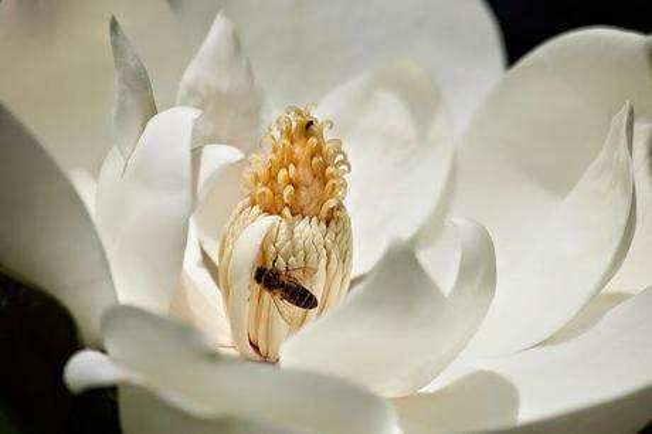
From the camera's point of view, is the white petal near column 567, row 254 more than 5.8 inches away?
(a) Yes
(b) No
a
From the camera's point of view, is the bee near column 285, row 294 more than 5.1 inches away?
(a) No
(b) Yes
b
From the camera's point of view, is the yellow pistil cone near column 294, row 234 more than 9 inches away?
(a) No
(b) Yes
b
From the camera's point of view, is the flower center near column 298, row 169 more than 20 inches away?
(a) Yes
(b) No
b
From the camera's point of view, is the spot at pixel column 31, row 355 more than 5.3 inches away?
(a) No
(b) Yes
b
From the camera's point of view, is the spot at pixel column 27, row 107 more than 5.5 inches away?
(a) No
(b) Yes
b
